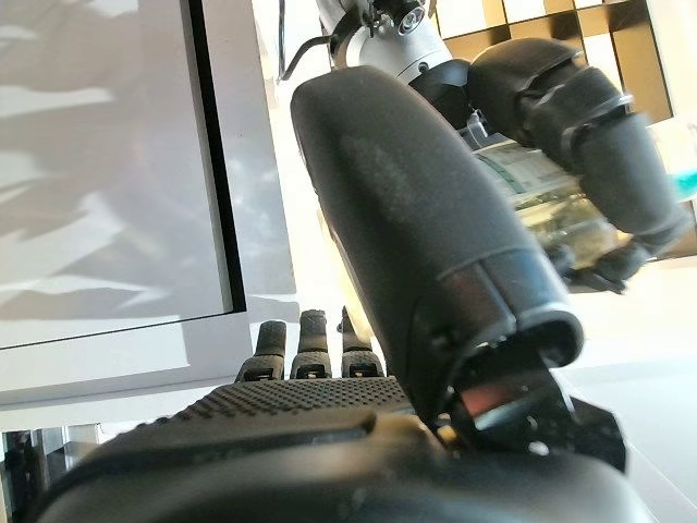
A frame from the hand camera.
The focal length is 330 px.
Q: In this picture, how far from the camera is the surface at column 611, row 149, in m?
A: 0.098 m
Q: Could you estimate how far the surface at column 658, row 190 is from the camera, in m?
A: 0.098 m
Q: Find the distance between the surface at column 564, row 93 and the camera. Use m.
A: 0.107 m
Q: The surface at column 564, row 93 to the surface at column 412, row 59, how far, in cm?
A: 11.1 cm
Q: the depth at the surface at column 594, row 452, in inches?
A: 2.1 in
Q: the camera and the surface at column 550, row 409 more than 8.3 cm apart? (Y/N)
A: N
